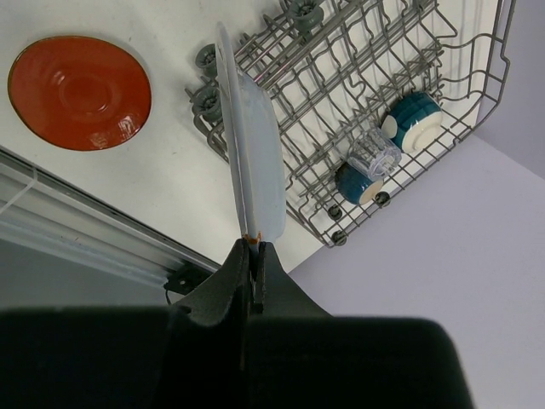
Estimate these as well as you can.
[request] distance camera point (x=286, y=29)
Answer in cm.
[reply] It's roughly 38.3 centimeters from the lens.
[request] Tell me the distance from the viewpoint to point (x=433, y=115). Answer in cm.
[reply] Estimated at 57.4 centimeters.
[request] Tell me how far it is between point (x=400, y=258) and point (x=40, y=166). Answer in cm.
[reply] approx 77.9 centimeters
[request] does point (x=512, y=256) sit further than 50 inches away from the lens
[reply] No
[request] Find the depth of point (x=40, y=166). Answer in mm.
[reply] Around 357 millimeters.
